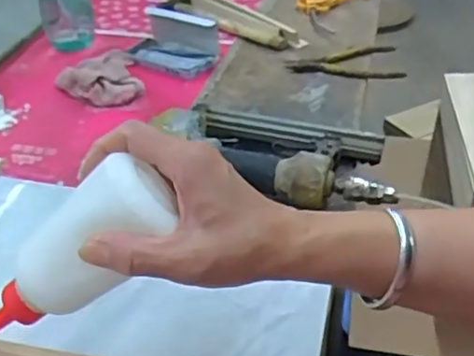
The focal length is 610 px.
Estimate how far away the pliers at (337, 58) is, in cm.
82.4
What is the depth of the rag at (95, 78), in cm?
82.7
